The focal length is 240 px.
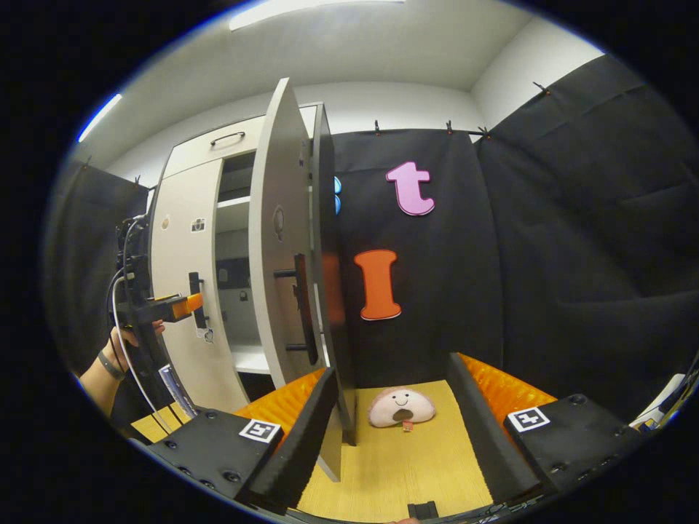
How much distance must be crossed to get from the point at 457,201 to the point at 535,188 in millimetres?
362

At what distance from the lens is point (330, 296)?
540mm

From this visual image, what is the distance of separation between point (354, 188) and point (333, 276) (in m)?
0.551

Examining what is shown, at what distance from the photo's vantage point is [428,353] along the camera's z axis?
0.885m

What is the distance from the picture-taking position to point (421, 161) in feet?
3.163

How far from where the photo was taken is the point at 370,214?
964 millimetres

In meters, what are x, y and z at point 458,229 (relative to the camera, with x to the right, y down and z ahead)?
(0.460, -0.161, 0.908)

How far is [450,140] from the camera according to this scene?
97.2 cm

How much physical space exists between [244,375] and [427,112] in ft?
7.883

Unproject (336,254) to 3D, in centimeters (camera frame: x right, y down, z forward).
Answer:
(-4.2, -2.7, 72.4)

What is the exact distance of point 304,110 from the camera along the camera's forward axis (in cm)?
52.6

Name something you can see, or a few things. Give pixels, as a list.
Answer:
- yellow floor (397, 466)

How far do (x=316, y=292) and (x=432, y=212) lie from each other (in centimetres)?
69.6

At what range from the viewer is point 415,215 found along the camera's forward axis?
0.939 m

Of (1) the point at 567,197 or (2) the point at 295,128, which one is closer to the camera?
(2) the point at 295,128

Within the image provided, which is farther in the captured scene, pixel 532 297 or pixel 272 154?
pixel 532 297

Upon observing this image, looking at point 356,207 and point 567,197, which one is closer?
point 567,197

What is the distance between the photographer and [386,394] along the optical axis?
63.1 centimetres
